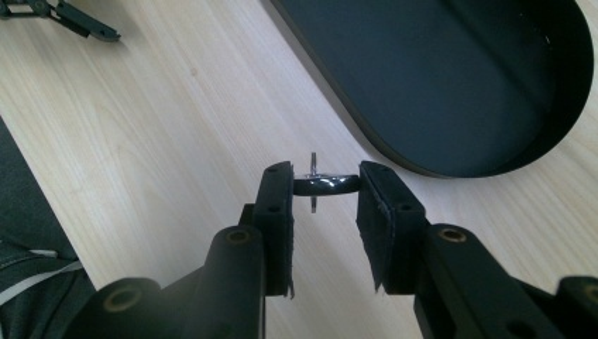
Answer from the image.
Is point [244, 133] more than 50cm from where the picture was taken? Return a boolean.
false
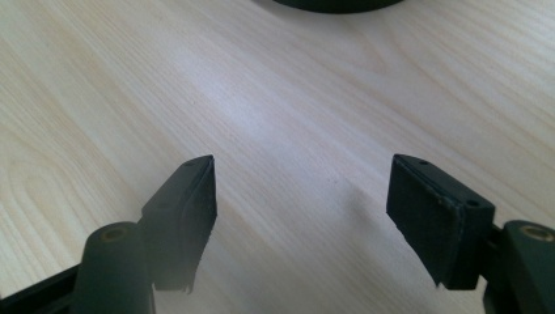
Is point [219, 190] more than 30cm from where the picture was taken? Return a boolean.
false
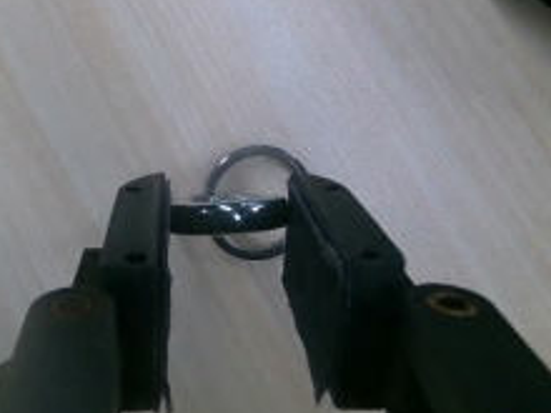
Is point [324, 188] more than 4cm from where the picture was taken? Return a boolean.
true
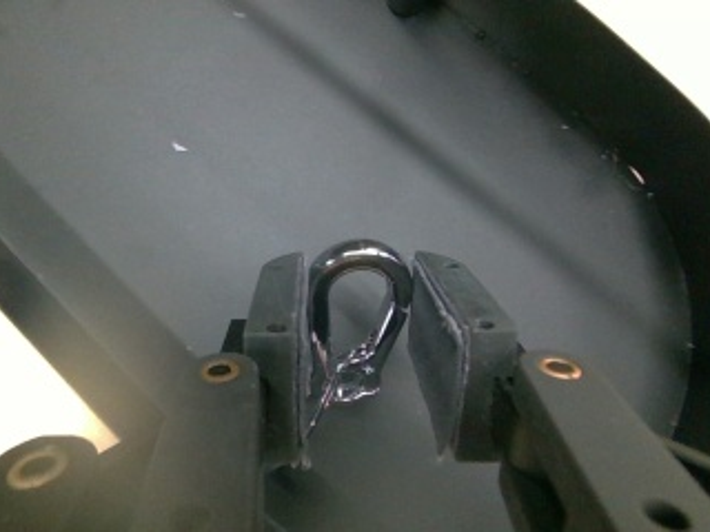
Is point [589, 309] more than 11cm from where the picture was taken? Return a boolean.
true
